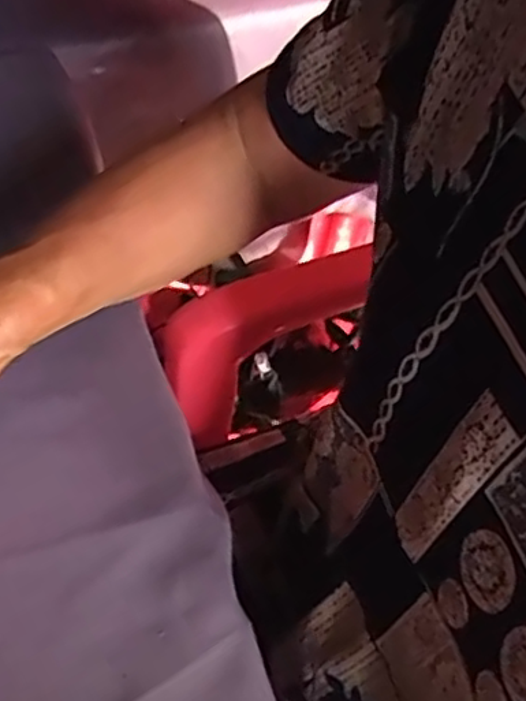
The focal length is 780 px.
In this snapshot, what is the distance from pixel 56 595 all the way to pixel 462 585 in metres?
0.180

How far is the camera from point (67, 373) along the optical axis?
16.46 inches

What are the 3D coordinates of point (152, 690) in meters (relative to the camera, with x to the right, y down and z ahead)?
(-0.047, 0.145, 0.322)

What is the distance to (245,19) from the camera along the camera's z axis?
65.2 centimetres

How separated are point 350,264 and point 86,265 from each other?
0.644ft

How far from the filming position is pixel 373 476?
335 mm

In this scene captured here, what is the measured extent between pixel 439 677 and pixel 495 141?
0.202 metres

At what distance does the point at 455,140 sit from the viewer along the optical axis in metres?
0.279

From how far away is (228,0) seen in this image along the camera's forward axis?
654mm

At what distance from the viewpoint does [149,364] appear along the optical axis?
0.421 meters

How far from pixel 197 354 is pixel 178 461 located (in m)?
0.110

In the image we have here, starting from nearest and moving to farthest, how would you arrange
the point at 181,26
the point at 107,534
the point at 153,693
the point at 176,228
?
the point at 153,693, the point at 107,534, the point at 176,228, the point at 181,26

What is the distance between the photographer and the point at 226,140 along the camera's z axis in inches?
15.99

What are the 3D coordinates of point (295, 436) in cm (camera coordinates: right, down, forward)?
(2.2, 5.9, 52.4)

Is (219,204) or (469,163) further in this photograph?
(219,204)

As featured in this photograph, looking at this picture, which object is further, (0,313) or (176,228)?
(176,228)

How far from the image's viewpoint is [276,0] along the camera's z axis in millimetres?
659

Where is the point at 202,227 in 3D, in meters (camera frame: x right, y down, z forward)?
(-0.031, -0.063, 0.407)

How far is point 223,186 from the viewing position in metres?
0.407

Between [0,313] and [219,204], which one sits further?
[219,204]

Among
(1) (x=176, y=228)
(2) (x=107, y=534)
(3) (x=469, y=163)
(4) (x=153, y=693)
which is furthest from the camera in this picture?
(1) (x=176, y=228)

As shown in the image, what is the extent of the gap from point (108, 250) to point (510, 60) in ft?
0.656

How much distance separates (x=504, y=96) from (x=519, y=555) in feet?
0.481
